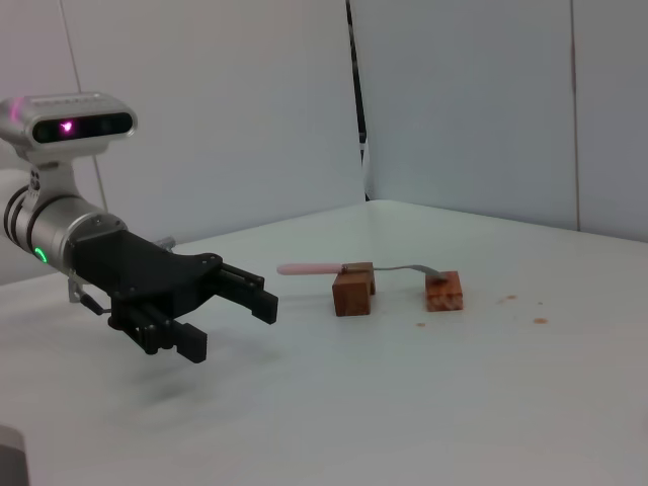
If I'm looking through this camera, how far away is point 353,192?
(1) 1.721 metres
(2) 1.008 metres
(2)
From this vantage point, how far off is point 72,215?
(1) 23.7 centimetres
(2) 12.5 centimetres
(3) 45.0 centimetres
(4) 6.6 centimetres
(3)
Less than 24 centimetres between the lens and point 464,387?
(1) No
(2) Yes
(1)
